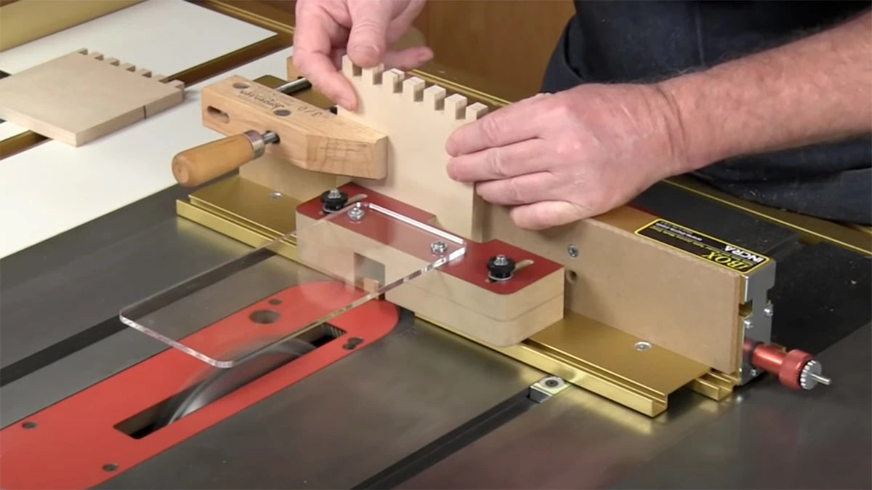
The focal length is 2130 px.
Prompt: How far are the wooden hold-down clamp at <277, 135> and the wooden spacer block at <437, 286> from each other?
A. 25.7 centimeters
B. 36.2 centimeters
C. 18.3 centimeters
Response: C

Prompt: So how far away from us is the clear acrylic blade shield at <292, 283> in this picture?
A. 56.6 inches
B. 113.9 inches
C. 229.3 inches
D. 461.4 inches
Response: A

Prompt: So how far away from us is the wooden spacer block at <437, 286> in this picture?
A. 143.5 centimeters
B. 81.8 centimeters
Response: A

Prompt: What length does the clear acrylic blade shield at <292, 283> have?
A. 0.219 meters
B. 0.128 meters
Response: A

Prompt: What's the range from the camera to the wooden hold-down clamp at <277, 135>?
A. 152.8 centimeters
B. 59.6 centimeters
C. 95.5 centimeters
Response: A

